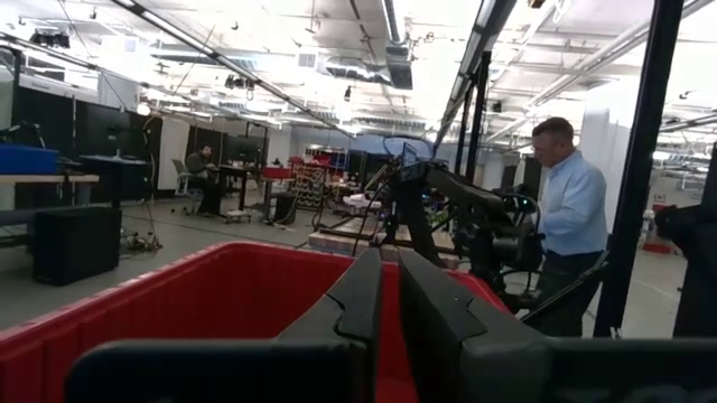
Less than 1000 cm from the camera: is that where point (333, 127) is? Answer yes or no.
Yes.

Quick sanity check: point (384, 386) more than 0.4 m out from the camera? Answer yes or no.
Yes.

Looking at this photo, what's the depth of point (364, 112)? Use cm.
About 638.8 cm.

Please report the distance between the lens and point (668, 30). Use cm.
About 70.0 cm.

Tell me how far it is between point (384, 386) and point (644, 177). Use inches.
About 25.6 in.

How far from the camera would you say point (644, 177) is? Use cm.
About 72.1 cm.

